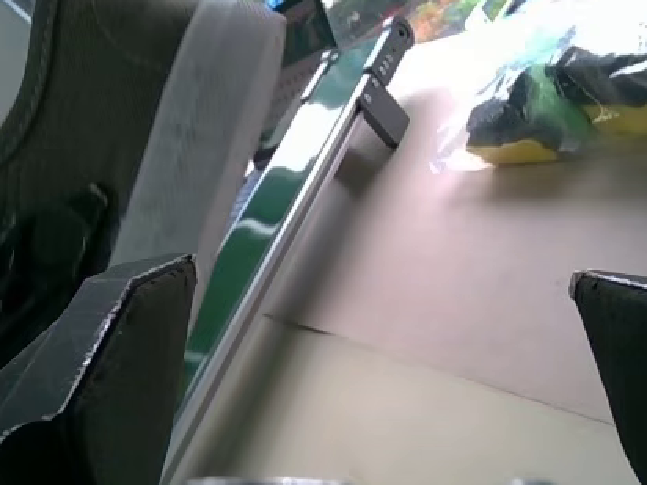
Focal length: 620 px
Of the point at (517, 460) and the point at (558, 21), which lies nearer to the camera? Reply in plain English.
It's the point at (517, 460).
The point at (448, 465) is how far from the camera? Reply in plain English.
Roughly 329 millimetres from the viewpoint.
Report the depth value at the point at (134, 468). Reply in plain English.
Around 71 millimetres.
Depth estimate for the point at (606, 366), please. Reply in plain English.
94 millimetres, roughly.
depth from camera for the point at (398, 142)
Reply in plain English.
I'd say 607 millimetres.
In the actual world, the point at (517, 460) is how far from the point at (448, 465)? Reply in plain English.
About 40 millimetres, straight-line.
